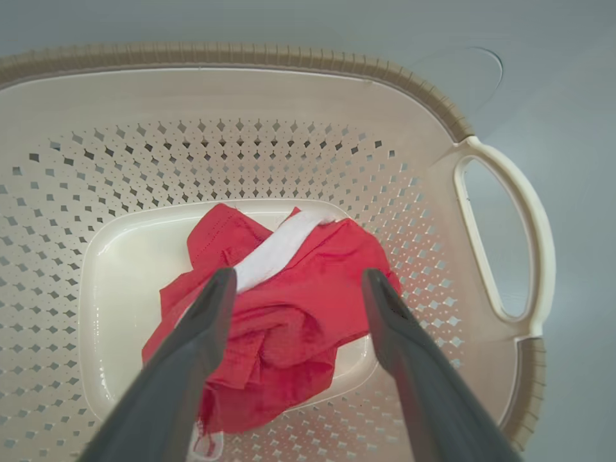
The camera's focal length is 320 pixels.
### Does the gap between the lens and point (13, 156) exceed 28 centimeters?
No

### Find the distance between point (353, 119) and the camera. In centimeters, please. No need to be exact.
20 centimeters

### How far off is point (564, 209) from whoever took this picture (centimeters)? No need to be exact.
37 centimeters

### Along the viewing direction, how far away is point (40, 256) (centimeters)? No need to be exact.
20 centimeters

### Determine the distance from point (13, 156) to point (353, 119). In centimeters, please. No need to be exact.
20 centimeters

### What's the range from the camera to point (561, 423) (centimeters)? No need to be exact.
28 centimeters

